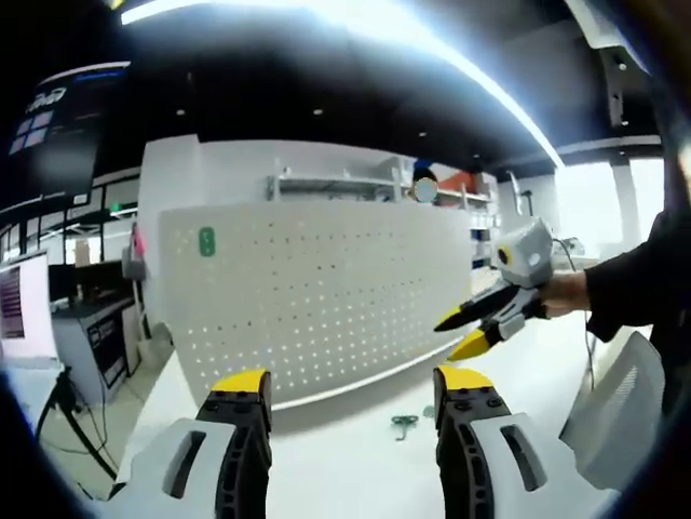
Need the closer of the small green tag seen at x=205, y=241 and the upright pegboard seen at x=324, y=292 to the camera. the small green tag
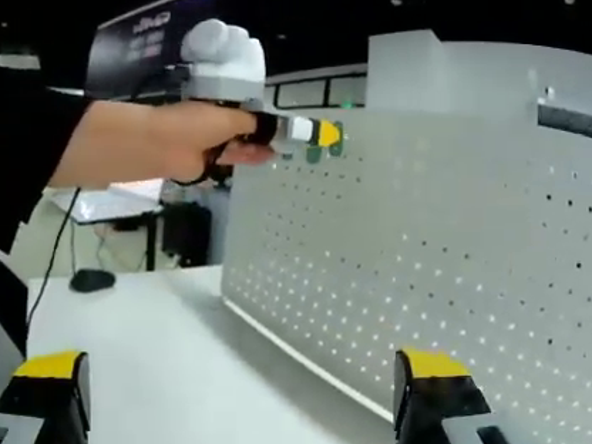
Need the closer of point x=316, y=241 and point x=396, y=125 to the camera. point x=396, y=125
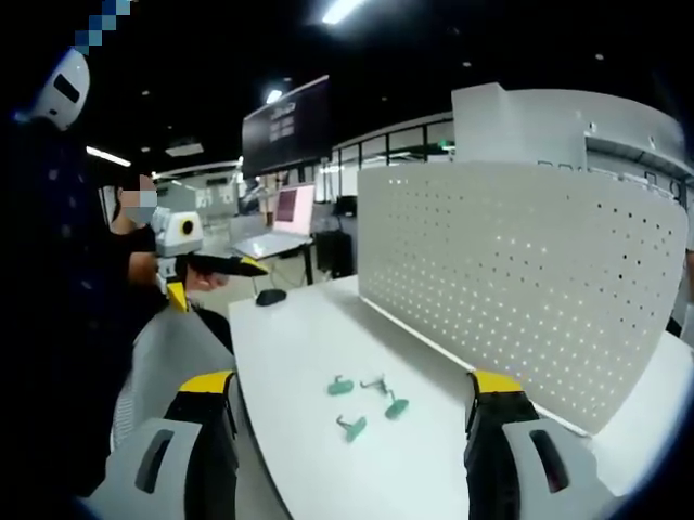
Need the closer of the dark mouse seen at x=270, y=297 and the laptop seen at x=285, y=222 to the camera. the dark mouse
